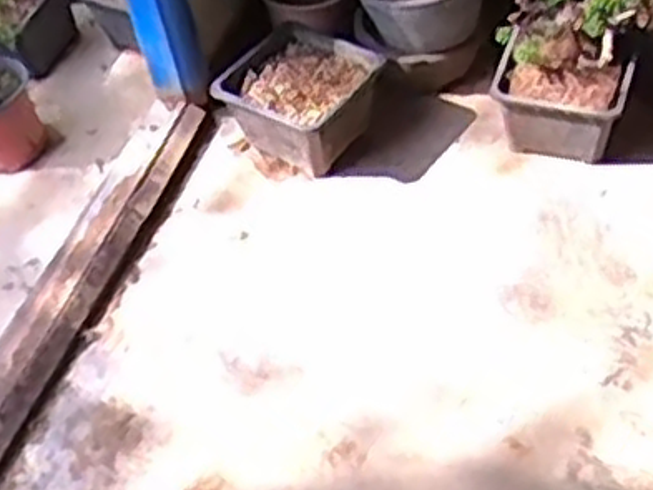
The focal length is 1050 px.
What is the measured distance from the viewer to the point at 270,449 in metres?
1.12

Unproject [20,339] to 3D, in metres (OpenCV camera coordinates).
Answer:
(-0.349, 0.109, 1.244)

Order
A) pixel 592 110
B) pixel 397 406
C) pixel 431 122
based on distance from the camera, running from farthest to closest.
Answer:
pixel 431 122, pixel 592 110, pixel 397 406

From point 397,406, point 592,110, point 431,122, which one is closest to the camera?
point 397,406

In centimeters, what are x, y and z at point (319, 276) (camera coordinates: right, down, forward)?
(-0.7, 3.9, 128.8)

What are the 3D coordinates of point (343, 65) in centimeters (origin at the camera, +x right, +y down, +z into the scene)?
(2.3, -23.4, 138.8)

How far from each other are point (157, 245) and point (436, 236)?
351 mm

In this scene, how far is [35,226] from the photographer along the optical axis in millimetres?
1448

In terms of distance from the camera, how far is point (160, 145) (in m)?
1.47

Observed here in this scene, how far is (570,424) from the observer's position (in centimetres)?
110.9

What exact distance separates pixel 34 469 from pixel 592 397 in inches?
23.79

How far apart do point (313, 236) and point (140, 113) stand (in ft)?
1.23

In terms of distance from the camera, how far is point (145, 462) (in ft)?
3.75

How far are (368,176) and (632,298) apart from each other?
0.38 m

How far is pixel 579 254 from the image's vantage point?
4.129 ft

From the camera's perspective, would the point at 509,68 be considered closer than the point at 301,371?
No

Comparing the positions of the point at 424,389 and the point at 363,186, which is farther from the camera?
the point at 363,186

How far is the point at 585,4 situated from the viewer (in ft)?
4.12

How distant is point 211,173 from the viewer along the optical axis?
4.715ft

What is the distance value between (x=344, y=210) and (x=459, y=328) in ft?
0.78

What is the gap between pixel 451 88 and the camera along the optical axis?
1423mm

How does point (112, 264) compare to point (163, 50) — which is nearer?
point (112, 264)

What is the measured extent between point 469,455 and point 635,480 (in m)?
0.17
